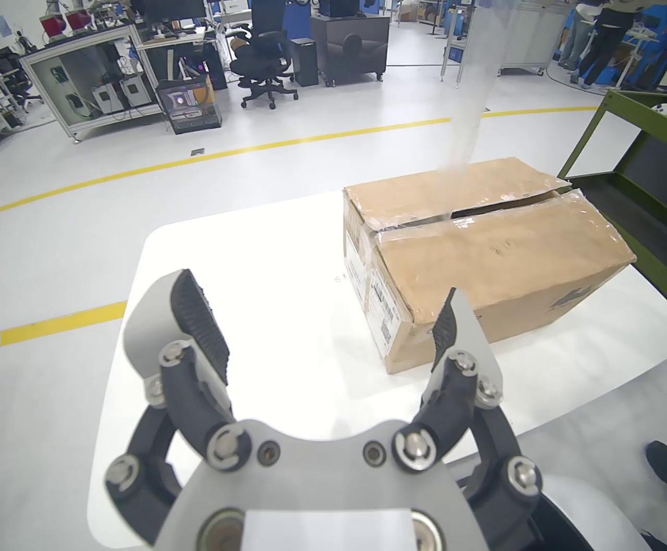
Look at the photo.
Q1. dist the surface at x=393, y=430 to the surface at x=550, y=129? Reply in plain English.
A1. Straight-line distance, the surface at x=393, y=430 to the surface at x=550, y=129: 351 centimeters.

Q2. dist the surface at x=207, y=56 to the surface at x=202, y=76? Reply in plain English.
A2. Straight-line distance, the surface at x=207, y=56 to the surface at x=202, y=76: 128 centimeters.

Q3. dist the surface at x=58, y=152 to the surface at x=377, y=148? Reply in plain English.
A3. Straight-line distance, the surface at x=58, y=152 to the surface at x=377, y=148: 334 centimeters.

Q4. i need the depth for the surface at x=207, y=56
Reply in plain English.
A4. The camera depth at the surface at x=207, y=56 is 302 centimeters.

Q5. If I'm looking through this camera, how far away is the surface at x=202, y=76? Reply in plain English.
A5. The surface at x=202, y=76 is at a depth of 224 centimeters.

